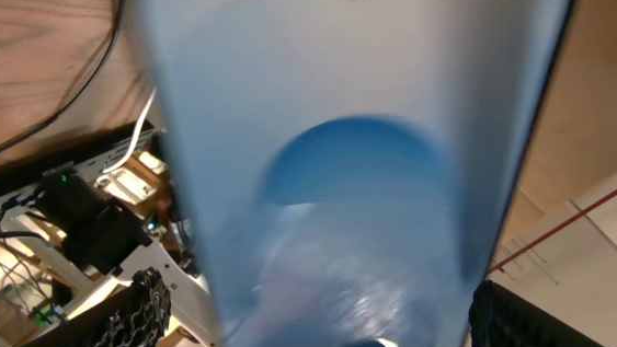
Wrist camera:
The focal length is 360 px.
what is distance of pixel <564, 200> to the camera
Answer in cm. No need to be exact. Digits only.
79

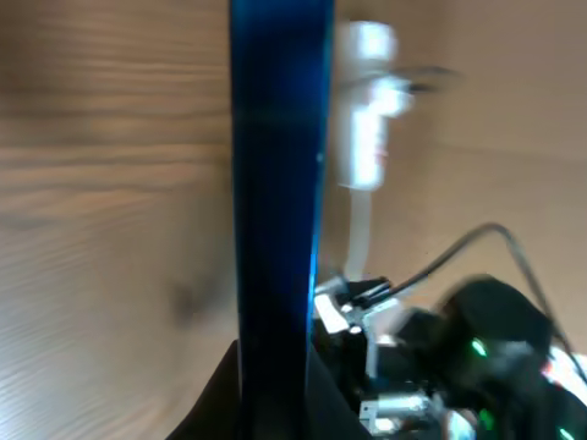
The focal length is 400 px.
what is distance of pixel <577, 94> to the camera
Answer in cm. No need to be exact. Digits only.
73

